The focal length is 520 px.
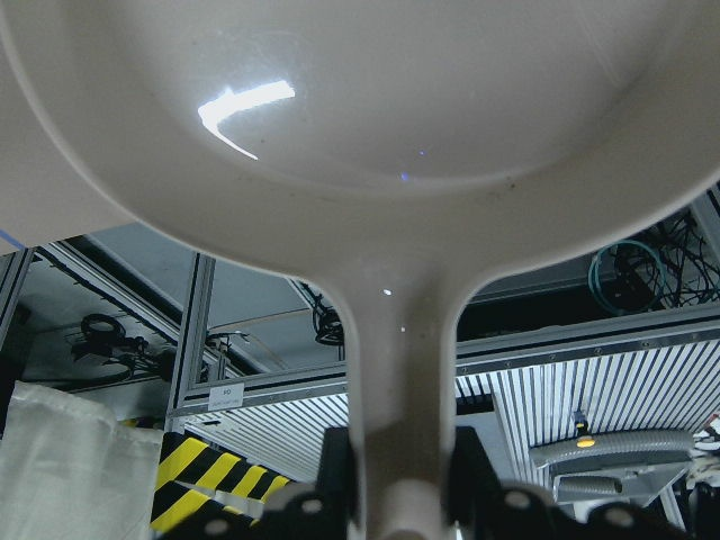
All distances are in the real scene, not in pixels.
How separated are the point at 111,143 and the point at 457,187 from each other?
0.11 m

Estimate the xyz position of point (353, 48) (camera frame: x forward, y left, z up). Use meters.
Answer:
(0.184, 0.003, 0.079)

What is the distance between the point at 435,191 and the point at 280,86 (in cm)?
6.8

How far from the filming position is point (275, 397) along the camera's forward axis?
3.460ft

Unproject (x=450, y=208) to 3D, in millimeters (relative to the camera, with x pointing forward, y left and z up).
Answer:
(180, -31, 22)

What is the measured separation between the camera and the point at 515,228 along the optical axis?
162 millimetres

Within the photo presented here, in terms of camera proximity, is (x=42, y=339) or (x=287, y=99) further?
(x=42, y=339)

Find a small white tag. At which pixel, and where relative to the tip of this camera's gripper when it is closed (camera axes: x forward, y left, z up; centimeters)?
(225,394), offset (93.1, 29.6, -19.8)

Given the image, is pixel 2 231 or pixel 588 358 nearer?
pixel 2 231

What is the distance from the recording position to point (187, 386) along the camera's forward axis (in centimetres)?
113.1

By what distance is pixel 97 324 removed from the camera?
2137mm

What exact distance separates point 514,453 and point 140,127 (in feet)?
4.86

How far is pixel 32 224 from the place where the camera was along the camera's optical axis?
0.54 metres

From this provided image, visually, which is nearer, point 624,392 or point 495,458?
point 624,392

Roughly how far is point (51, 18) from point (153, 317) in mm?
2137

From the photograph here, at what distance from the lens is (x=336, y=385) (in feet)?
3.35

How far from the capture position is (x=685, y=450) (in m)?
1.35

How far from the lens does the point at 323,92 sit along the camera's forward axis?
190mm
